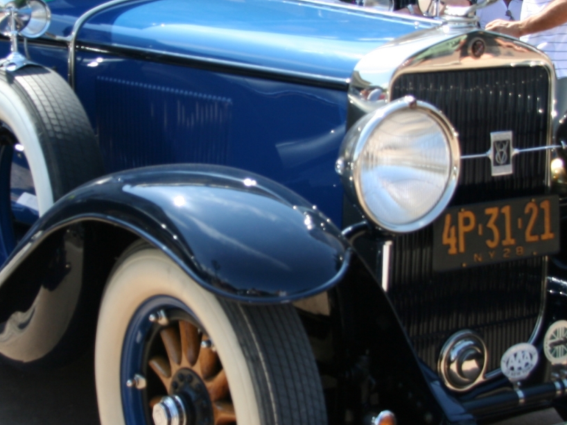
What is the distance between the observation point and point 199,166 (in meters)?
2.26

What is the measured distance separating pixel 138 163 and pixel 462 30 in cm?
106

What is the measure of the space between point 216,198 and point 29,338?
2.74 feet

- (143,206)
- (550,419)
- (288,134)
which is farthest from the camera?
(550,419)

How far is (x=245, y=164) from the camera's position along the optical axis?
2620 millimetres

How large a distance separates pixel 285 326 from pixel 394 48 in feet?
2.20

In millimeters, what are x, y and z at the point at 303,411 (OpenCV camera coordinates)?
(37, 376, 1967)

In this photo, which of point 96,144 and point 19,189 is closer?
point 96,144

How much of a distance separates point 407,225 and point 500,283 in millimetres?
423

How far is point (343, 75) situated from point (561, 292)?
2.66 feet

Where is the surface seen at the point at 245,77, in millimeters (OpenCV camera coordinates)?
(-96, -335, 2569)

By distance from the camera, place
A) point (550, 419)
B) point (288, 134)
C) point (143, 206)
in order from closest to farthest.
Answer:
1. point (143, 206)
2. point (288, 134)
3. point (550, 419)

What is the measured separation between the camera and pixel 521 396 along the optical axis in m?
2.30

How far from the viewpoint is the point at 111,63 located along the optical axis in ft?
9.55

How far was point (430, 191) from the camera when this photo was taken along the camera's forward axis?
2.13 m

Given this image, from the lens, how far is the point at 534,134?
242 centimetres

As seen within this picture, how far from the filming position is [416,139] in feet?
6.91

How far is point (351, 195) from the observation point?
2080mm

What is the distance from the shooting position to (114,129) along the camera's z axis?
2980 millimetres

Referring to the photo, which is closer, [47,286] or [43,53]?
[47,286]

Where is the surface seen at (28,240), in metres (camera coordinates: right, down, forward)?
(-0.60, 0.07, 2.44)

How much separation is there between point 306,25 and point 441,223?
0.72m

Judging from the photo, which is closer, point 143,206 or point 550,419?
point 143,206
